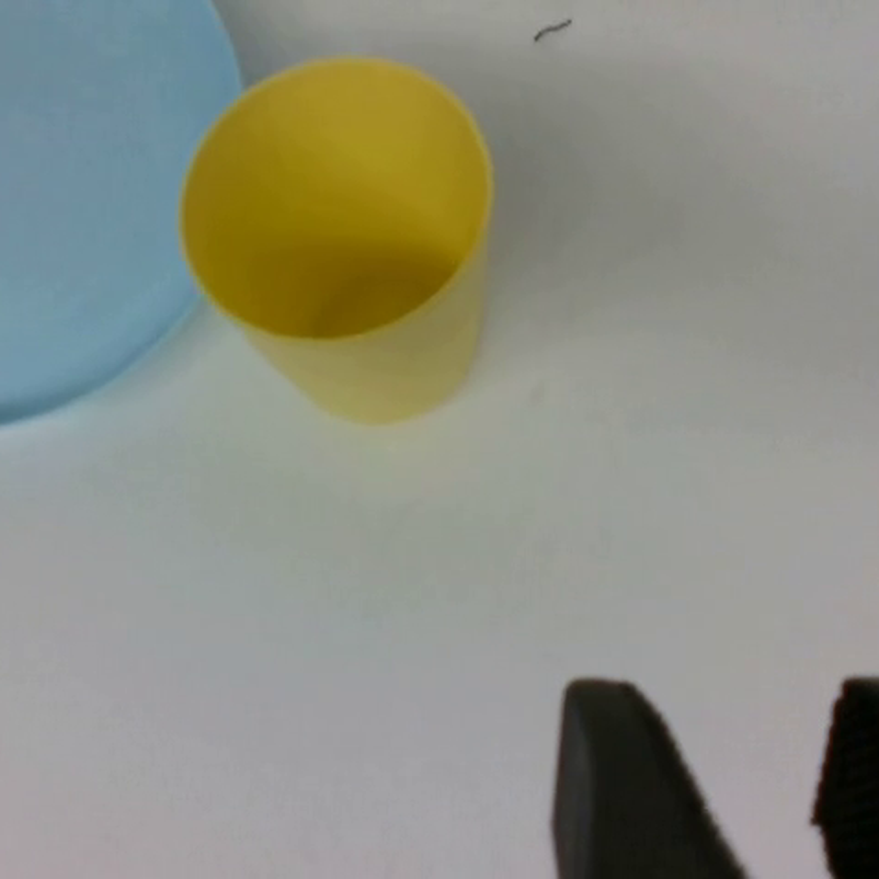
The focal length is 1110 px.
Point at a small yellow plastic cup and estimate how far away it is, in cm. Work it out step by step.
Position in the image: (337, 203)
Endpoints: (322, 407), (348, 57)
Size in pixels = sqrt((348 - 322)^2 + (407 - 57)^2) = 351 px
Physical size: about 10.0 cm
Depth = focal length * physical size / size in pixels = 1110 * 10.0 / 351 = 31.6 cm
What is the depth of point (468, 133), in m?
0.29
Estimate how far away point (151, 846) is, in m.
0.33
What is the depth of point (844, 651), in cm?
29.7
